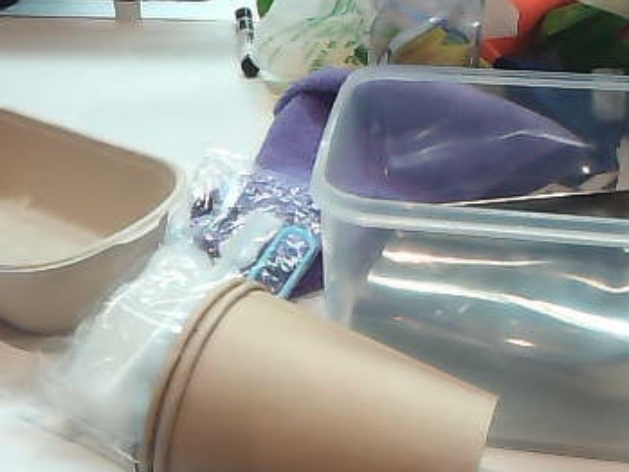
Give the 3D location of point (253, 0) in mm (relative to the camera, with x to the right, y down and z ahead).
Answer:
(-61, -233, 809)

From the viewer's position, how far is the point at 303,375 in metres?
0.25

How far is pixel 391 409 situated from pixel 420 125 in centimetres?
19.2

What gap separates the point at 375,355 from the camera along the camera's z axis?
262 millimetres

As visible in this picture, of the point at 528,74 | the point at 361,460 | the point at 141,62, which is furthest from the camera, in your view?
the point at 141,62

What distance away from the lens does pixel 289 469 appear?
0.25 metres

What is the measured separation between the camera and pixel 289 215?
38.5 cm

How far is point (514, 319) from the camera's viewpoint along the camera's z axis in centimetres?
28.6

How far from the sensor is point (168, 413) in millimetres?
252

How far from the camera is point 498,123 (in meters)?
0.40

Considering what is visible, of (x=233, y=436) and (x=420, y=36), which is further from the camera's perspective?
(x=420, y=36)

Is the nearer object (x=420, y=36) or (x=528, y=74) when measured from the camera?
(x=528, y=74)

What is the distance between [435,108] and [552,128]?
0.192ft

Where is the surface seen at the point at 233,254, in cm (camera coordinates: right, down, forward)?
(-3.6, 0.8, 36.7)

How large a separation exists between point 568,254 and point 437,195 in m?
0.15

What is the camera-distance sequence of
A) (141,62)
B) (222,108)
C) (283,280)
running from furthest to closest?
(141,62), (222,108), (283,280)

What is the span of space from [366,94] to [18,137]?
20.3 centimetres

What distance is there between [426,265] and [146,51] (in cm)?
47.7

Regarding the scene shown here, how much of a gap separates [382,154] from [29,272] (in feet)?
0.57

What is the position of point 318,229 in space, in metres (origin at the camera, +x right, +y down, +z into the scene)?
(0.002, -0.003, 0.374)

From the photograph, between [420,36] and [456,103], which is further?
[420,36]

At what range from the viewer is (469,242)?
271 mm

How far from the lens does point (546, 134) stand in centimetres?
39.9
